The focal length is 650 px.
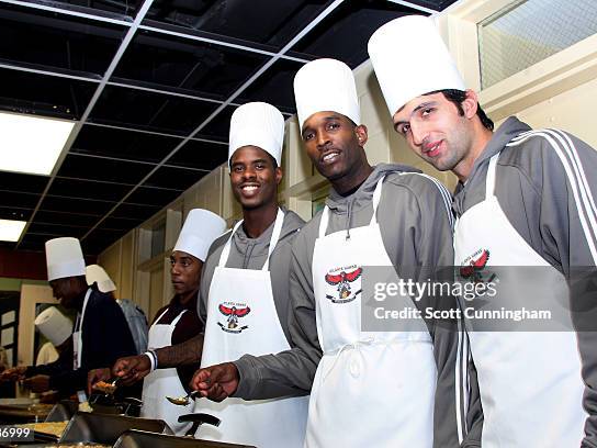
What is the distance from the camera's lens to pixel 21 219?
6.43m

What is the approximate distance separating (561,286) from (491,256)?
137 mm

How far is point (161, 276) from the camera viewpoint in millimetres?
6028

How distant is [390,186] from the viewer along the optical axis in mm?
1615

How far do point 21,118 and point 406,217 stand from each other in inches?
117

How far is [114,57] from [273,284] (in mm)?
1655

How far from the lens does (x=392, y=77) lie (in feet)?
4.91

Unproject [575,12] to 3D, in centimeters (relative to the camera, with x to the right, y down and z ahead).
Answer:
(87, -66, 202)

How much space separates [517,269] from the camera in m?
1.14

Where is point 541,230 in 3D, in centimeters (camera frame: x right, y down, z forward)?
(42, 1, 110)

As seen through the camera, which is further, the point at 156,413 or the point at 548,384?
the point at 156,413

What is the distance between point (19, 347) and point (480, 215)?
296 inches

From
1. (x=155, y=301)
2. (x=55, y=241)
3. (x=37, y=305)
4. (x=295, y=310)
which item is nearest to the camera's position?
(x=295, y=310)

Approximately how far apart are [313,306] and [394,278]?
0.32 meters

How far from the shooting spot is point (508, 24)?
7.69 ft

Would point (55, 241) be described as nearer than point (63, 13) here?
No

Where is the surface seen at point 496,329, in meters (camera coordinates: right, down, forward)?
(0.36, 0.19, 1.18)

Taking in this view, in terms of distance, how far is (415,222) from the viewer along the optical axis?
1.50m

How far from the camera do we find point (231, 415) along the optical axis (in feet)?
6.13

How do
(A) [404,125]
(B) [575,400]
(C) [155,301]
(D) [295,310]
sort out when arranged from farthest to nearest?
(C) [155,301] > (D) [295,310] > (A) [404,125] > (B) [575,400]

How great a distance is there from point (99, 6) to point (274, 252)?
4.52 ft

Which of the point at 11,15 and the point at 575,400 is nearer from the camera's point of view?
the point at 575,400

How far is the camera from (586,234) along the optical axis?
0.98 meters
